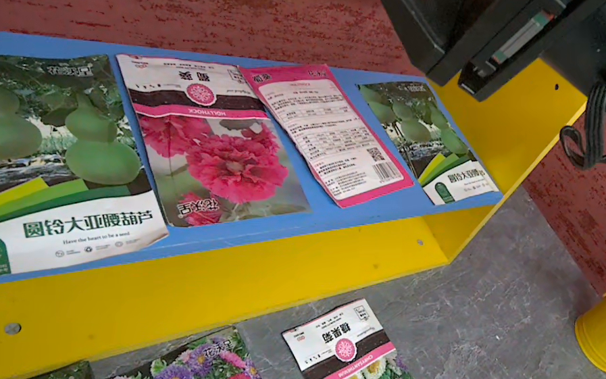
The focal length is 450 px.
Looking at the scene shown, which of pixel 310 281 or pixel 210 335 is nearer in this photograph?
pixel 210 335

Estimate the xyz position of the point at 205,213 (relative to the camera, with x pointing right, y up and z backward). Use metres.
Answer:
(-0.066, -0.018, -0.360)

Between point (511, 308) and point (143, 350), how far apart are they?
0.460m

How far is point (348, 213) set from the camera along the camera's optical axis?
409 millimetres

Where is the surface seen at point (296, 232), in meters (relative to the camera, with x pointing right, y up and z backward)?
(-0.002, -0.034, -0.388)

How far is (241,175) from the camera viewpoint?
15.53 inches

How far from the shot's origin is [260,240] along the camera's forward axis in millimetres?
374

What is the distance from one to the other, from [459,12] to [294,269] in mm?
379

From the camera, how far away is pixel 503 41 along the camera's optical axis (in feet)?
0.516

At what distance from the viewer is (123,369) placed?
424mm

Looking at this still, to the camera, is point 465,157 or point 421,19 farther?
point 465,157

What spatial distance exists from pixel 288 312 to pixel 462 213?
251mm

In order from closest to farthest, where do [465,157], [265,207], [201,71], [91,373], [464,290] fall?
[265,207], [91,373], [201,71], [465,157], [464,290]

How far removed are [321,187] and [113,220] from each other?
0.162 meters

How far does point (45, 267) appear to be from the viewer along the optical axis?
30.7cm

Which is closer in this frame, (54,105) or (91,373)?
(54,105)

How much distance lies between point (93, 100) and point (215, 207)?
0.392 ft

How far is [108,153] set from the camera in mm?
371

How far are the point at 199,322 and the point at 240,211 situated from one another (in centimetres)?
14.5

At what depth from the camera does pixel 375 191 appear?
43.8cm

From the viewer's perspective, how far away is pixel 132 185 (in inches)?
14.13

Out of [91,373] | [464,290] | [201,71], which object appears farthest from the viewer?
[464,290]

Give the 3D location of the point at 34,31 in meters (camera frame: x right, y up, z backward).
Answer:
(-0.266, 0.150, -0.576)
